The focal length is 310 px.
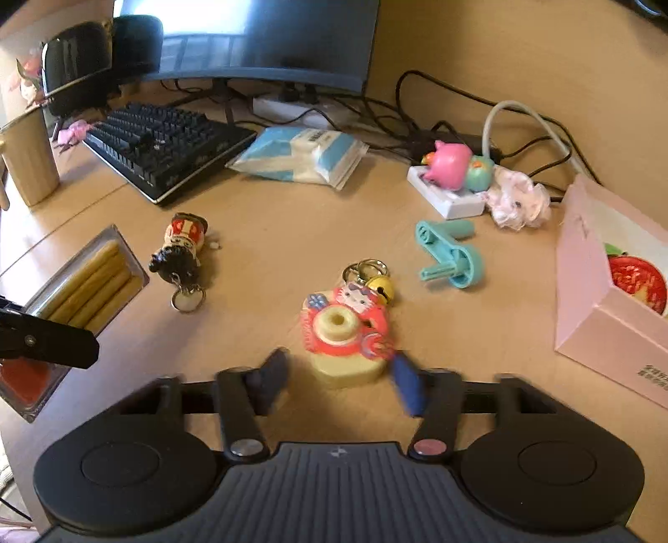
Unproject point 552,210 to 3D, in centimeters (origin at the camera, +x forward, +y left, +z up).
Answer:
(31.0, -26.3, 10.0)

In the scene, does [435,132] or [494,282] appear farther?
[435,132]

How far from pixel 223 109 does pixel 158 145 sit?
22.9cm

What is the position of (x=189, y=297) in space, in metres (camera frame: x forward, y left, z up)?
(0.203, 0.102, -0.003)

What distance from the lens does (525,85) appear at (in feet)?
0.872

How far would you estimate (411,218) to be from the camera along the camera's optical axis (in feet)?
0.896

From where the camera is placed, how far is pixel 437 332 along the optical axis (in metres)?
0.193

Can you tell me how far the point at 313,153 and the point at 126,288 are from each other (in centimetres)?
20.9

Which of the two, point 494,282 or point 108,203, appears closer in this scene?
point 494,282

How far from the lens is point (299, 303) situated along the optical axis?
20.3 centimetres

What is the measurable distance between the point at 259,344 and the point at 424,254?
143 millimetres

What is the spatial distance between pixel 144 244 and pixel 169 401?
221 mm

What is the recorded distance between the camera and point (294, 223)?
26.0 cm

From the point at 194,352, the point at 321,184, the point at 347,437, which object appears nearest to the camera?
the point at 347,437

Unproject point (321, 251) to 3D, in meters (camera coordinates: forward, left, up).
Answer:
(0.237, 0.012, 0.031)

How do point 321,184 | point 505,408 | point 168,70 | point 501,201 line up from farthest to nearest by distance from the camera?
1. point 168,70
2. point 321,184
3. point 501,201
4. point 505,408

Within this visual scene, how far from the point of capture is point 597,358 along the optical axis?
163 mm

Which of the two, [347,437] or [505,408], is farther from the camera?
[347,437]

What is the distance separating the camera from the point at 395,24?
0.304 meters

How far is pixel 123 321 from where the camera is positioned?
0.185m

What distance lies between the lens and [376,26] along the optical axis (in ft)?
0.716

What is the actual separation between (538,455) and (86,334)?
0.158m

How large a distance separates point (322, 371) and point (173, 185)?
0.237m
